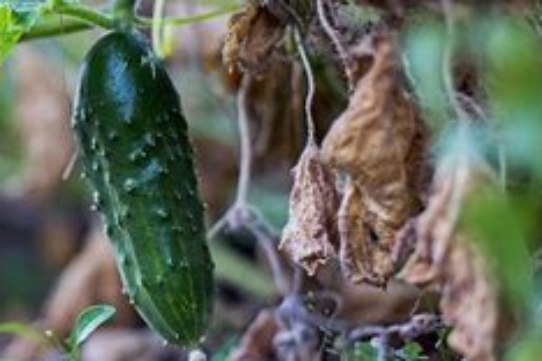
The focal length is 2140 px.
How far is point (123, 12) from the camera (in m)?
0.777
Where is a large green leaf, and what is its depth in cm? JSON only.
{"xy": [8, 15], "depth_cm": 72.3}
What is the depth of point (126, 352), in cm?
102.9
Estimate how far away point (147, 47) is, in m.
0.770
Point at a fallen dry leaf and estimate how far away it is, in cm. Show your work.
Pixel: (376, 167)
Edge pixels: (369, 283), (383, 38)
Size in the image = sqrt((383 - 369)^2 + (283 - 38)^2) = 245 px
Actual size ≈ 7.8 cm
Depth = focal length * actual size / size in the image = 2140 * 7.8 / 245 = 68.1 cm
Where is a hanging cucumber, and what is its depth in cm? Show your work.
Pixel: (144, 186)
Edge pixels: (110, 35), (186, 345)
Size in the image = sqrt((186 - 110)^2 + (345 - 35)^2) = 319 px
Actual size ≈ 11.4 cm
Depth = focal length * actual size / size in the image = 2140 * 11.4 / 319 = 76.5 cm
